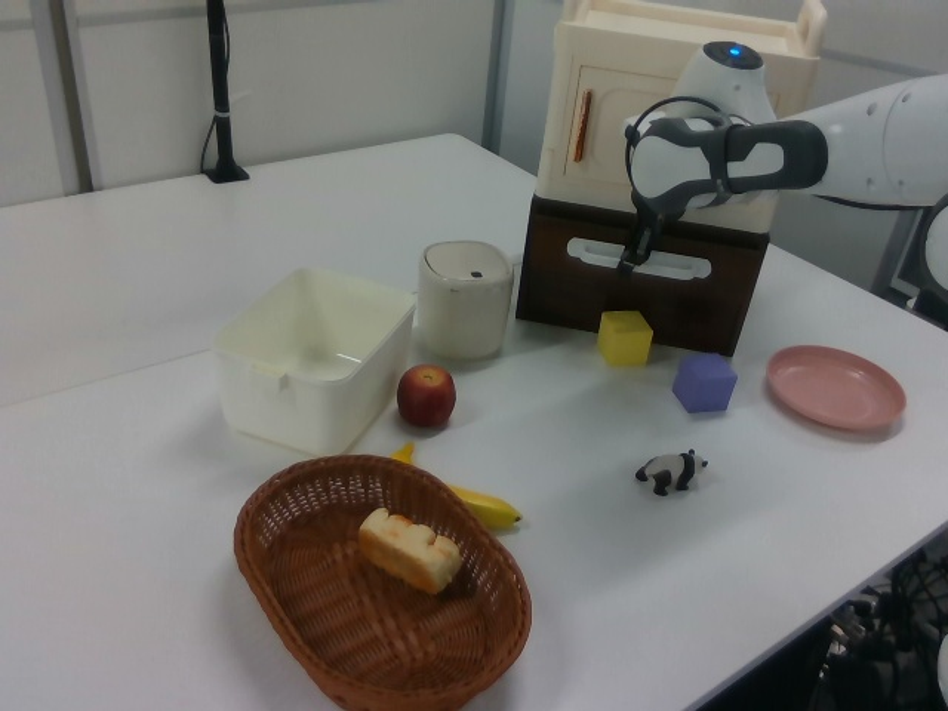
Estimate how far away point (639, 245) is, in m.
1.180
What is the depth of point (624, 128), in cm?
115.4
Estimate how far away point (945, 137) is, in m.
0.708
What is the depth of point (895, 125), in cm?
74.9
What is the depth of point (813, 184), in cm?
81.4
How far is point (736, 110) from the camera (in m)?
0.988
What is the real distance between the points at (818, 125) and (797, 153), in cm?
2.9
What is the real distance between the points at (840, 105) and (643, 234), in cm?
39.5
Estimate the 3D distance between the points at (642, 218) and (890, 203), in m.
0.428
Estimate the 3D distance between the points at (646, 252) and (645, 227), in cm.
3.3
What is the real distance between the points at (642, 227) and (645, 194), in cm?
19.4
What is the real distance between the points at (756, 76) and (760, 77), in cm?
0.8
